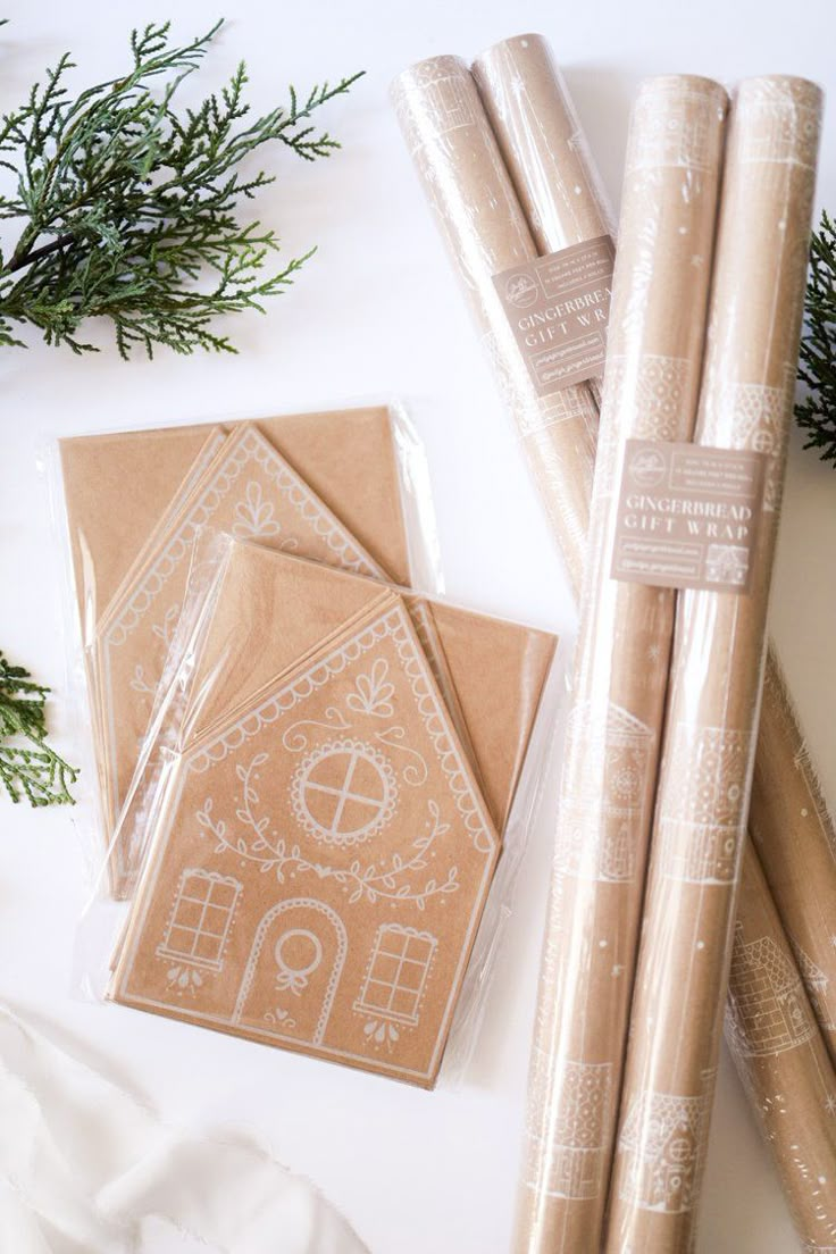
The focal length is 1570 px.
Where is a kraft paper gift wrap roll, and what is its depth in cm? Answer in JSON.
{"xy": [483, 256], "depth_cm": 59.3}
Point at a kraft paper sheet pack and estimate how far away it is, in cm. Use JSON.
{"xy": [317, 825], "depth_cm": 60.7}
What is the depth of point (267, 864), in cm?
60.5
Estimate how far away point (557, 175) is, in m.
0.590
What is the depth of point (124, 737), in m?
0.620
